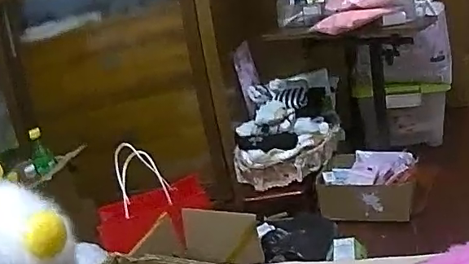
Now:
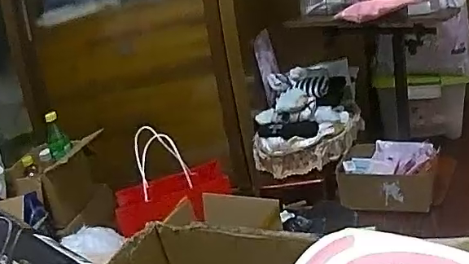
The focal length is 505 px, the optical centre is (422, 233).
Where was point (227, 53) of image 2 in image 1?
[207, 66]
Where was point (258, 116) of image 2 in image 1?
[239, 129]
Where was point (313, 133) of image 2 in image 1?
[292, 145]
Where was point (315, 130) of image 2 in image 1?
[294, 142]
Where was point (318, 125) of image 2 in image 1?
[298, 136]
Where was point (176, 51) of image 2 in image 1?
[157, 65]
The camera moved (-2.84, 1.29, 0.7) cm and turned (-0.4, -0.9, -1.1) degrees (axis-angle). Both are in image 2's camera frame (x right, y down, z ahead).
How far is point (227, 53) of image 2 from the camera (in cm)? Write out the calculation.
In image 1: (207, 66)
Lens distortion: too large to triangulate
Depth by eye ≈ 115.0 cm
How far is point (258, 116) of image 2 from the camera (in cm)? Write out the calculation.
In image 1: (239, 129)
Lens distortion: too large to triangulate
Depth by eye ≈ 127.7 cm
